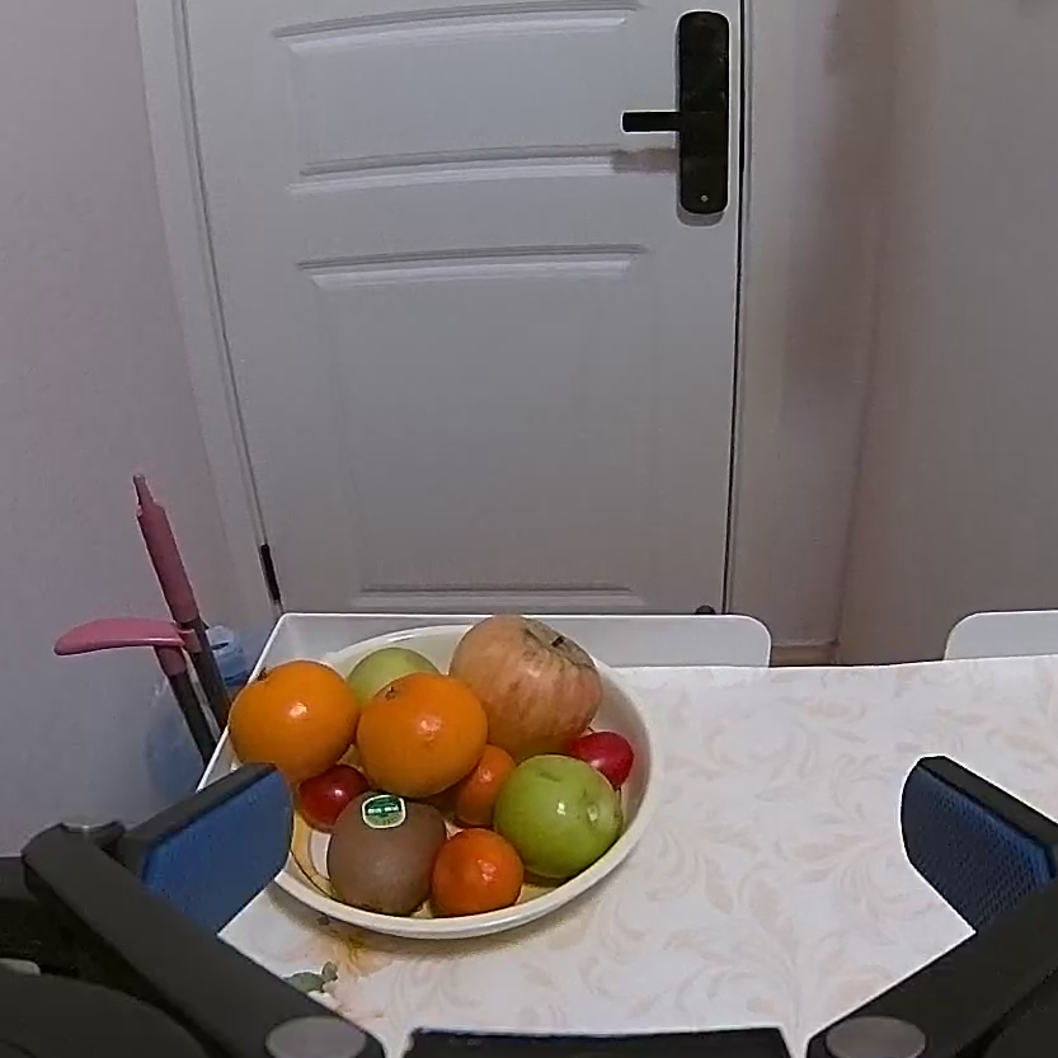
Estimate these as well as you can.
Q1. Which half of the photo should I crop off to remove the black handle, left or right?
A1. right

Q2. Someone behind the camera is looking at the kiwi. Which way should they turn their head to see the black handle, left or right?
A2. right

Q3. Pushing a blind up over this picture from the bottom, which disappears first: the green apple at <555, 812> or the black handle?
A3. the green apple

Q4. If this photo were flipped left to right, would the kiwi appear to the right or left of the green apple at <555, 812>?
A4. right

